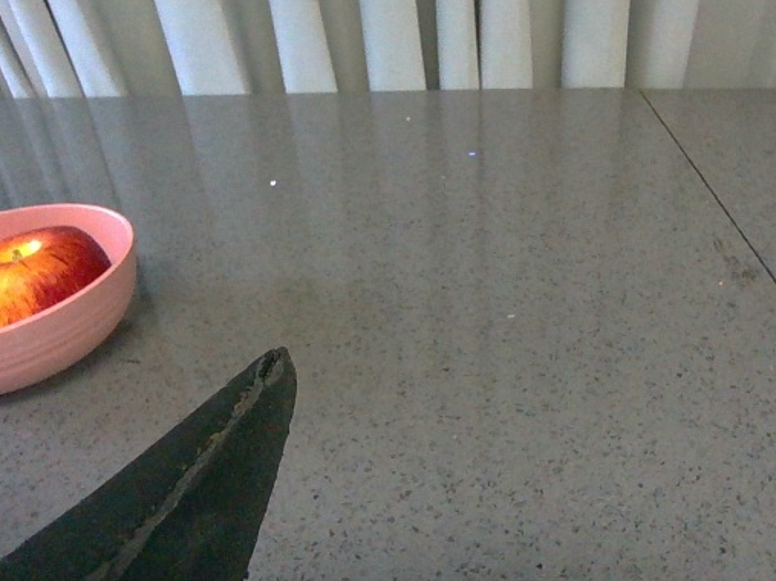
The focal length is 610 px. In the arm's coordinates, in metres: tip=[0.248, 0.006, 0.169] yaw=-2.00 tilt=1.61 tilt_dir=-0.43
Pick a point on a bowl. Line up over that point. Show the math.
Bowl: at (60, 324)
Going straight down, the gripper lands: below the image
Offset right in the image: about -0.203 m
Offset up in the image: about 0.147 m
Image right, in the arm's axes = (cos(yaw), sin(yaw)) = (cos(-2.00), sin(-2.00)) = (-0.416, -0.909)
Image up, in the arm's axes = (-sin(yaw), cos(yaw)) = (0.909, -0.416)
Move = offset right * image right + offset up * image up = -0.203 * (-0.416, -0.909) + 0.147 * (0.909, -0.416) = (0.218, 0.123) m
Goal = tip + move = (0.248, 0.006) + (0.218, 0.123) = (0.466, 0.129) m
Distance to move = sqrt(0.218^2 + 0.123^2) = 0.250 m
Lined up before the move (within 0.02 m)? 0.250 >= 0.02, so no
